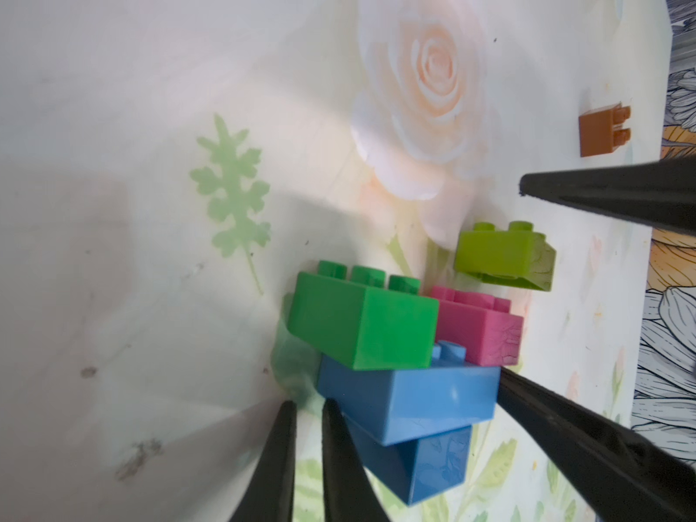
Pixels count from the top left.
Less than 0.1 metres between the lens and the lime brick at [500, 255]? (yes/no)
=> No.
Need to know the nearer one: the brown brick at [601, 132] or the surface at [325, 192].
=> The surface at [325, 192].
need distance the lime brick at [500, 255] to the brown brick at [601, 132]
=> 205 millimetres.
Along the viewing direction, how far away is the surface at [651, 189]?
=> 116 millimetres.
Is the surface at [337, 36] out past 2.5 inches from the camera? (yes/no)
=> Yes.
